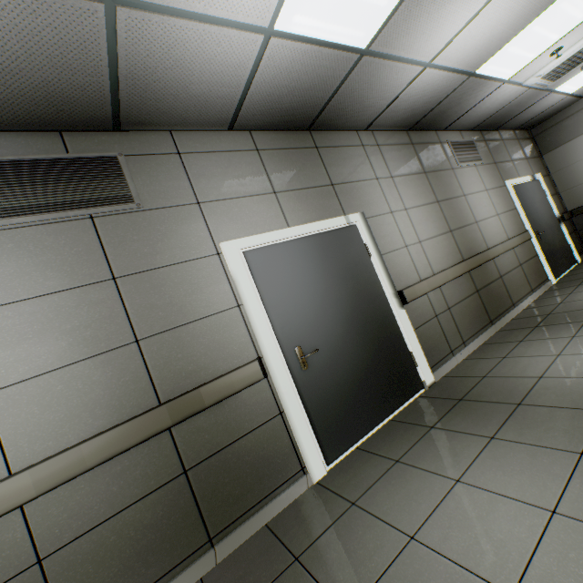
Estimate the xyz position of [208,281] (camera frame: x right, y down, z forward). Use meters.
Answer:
(-0.70, -0.09, 2.45)

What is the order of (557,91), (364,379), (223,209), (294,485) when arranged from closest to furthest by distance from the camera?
(294,485) → (223,209) → (364,379) → (557,91)

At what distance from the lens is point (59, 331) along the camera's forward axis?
6.25 feet

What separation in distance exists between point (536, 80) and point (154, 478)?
6836 mm

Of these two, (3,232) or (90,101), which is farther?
(90,101)

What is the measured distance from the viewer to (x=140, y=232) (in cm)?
229

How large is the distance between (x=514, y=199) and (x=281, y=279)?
18.3 feet

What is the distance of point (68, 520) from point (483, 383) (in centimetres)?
350

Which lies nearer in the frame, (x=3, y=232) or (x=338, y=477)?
(x=3, y=232)

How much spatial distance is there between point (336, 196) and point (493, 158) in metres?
4.42

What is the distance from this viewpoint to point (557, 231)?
633 cm

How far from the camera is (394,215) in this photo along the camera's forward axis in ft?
12.6

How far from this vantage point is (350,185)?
3576mm

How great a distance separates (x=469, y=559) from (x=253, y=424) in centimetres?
151

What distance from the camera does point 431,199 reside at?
4.34 meters

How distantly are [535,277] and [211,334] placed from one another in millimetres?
5946

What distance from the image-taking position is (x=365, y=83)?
3002mm

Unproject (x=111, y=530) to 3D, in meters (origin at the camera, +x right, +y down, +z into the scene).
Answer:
(-1.10, 1.47, 1.79)

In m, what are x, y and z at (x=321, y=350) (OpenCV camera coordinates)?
(0.28, 0.56, 2.79)

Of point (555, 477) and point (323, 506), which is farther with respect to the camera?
point (323, 506)

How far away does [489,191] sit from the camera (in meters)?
5.31

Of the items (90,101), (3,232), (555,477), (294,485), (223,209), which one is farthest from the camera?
(223,209)

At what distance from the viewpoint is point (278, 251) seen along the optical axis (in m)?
2.83
